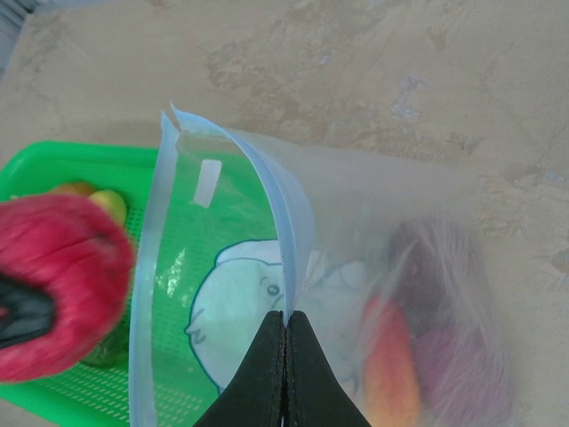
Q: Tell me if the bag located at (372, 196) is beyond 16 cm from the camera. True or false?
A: true
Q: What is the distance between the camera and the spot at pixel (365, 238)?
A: 35.3 cm
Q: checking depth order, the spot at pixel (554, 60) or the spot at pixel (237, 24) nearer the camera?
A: the spot at pixel (554, 60)
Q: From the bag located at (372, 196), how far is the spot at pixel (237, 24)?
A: 33.2 cm
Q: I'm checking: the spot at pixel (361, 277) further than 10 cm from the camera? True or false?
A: true
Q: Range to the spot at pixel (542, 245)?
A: 31.2 cm
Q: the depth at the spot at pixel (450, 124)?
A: 36.9 cm
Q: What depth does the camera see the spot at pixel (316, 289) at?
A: 35.3 cm
